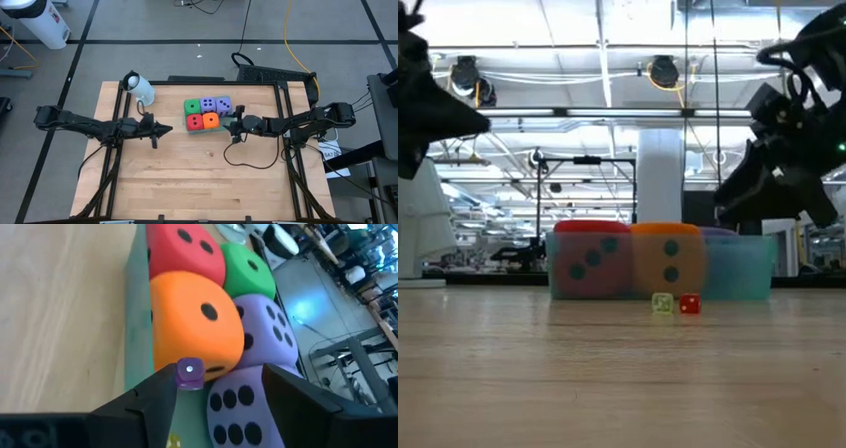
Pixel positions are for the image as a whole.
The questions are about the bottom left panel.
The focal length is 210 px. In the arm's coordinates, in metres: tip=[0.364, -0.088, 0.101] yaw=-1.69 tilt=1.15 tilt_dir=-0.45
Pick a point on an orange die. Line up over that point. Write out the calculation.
Orange die: at (196, 317)
Where the gripper would land: (144, 419)
Offset right in the image ≈ -0.004 m
Offset up in the image ≈ 0.054 m
Image right, in the arm's axes = (cos(yaw), sin(yaw)) = (cos(-1.69), sin(-1.69)) = (-0.119, -0.993)
Image up, in the arm's axes = (-sin(yaw), cos(yaw)) = (0.993, -0.119)
Move = offset right × image right + offset up × image up = -0.004 × (-0.119, -0.993) + 0.054 × (0.993, -0.119) = (0.054, -0.002) m
Target = tip + move = (0.364, -0.088) + (0.054, -0.002) = (0.418, -0.090) m
Length of the move = √(0.054² + (-0.002)²) = 0.054 m
Lined up to begin with (within 0.02 m)? 0.054 ≥ 0.02, so no
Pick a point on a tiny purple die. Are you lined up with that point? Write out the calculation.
Tiny purple die: at (189, 374)
Where the gripper would land: (144, 419)
Offset right in the image ≈ -0.017 m (measured in the arm's xy plane; from this camera angle, the point appears right of the landing spot)
Offset up in the image ≈ -0.004 m
Image right, in the arm's axes = (cos(yaw), sin(yaw)) = (cos(-1.69), sin(-1.69)) = (-0.119, -0.993)
Image up, in the arm's axes = (-sin(yaw), cos(yaw)) = (0.993, -0.119)
Move = offset right × image right + offset up × image up = -0.017 × (-0.119, -0.993) + (-0.004) × (0.993, -0.119) = (-0.002, 0.017) m
Target = tip + move = (0.364, -0.088) + (-0.002, 0.017) = (0.362, -0.071) m
Length of the move = √((-0.002)² + 0.017²) = 0.017 m
Lined up (within 0.02 m)? 0.017 < 0.02, so yes
